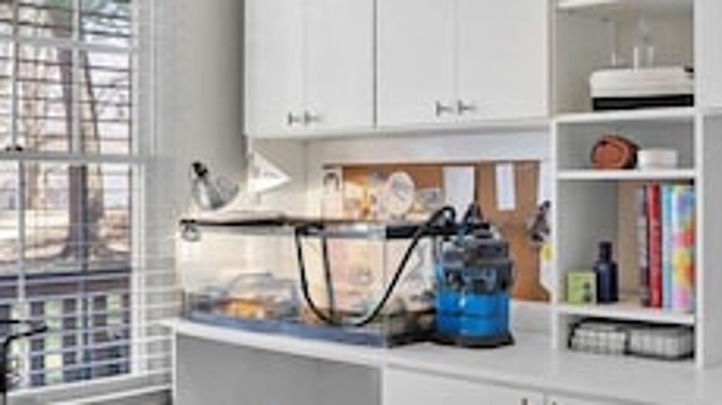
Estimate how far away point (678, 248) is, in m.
2.771
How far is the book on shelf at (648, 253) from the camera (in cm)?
288.5
